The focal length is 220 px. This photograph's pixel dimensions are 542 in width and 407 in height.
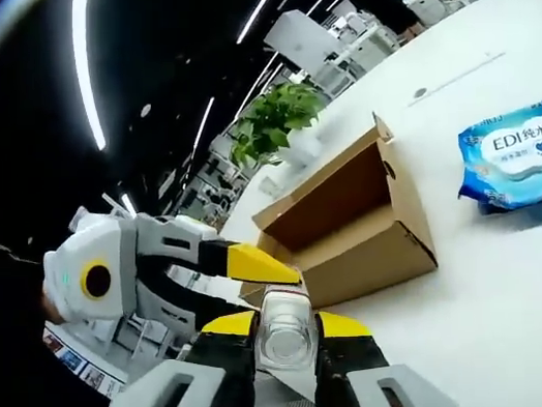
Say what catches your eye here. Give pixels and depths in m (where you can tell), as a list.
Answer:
- blue wipes pack (530, 147)
- open shoe box (343, 220): 0.368 m
- white tabletop (524, 256)

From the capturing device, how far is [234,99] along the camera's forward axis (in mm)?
5026

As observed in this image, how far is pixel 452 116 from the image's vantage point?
0.252 m

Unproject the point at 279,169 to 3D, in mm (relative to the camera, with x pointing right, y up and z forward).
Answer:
(46, 182, 1158)

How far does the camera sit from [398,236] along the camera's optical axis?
158 mm

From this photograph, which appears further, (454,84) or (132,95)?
(132,95)

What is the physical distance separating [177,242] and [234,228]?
1.168m

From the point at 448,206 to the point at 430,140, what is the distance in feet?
0.482

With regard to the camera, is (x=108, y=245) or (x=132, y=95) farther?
(x=132, y=95)

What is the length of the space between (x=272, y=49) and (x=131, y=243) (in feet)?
19.641

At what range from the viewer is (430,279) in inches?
6.80

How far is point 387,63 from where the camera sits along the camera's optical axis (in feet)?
2.309

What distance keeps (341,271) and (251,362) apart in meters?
0.171

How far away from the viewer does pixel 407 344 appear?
0.490 feet

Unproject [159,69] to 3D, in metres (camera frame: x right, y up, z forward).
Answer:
(-1.680, 1.981, 2.506)

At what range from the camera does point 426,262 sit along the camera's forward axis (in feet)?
0.556

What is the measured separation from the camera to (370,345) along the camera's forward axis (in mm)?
63

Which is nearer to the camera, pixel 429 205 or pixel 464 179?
pixel 464 179
